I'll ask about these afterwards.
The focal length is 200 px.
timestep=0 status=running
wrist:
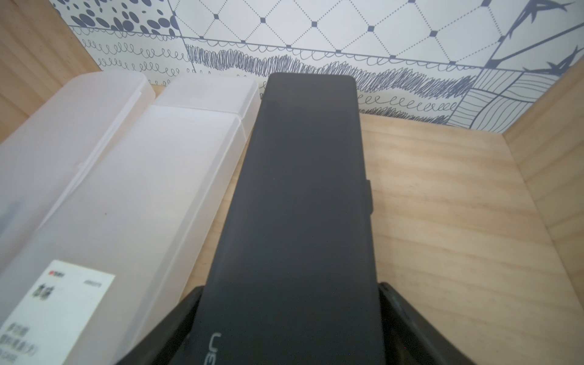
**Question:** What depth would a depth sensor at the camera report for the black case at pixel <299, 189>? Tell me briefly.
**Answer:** Approximately 4.0 inches.

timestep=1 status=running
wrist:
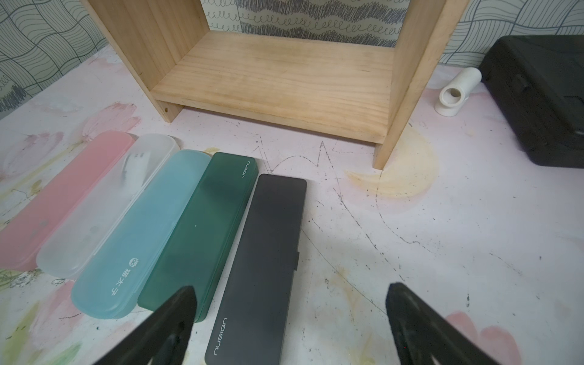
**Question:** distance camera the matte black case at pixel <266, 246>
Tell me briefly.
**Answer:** Estimated at 9.3 inches.

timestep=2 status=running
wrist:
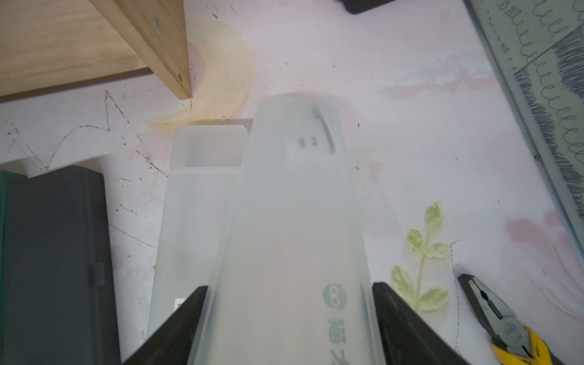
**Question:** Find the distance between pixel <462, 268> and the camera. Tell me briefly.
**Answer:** That's 7.5 inches.

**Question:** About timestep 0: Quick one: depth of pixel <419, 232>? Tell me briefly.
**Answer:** 4.6 inches or so.

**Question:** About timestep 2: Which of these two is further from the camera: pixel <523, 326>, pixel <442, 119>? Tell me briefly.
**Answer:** pixel <442, 119>

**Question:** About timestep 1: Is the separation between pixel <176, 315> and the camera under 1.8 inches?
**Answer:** no

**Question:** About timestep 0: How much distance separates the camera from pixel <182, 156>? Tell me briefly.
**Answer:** It's about 4.7 inches away.

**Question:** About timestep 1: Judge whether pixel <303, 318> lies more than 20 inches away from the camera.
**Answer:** no

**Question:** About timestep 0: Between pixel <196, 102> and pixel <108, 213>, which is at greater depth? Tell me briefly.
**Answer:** The more distant is pixel <196, 102>.

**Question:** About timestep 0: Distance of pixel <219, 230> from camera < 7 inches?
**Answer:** yes

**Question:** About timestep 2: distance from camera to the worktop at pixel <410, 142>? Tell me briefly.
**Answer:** I'd say 8.6 inches.

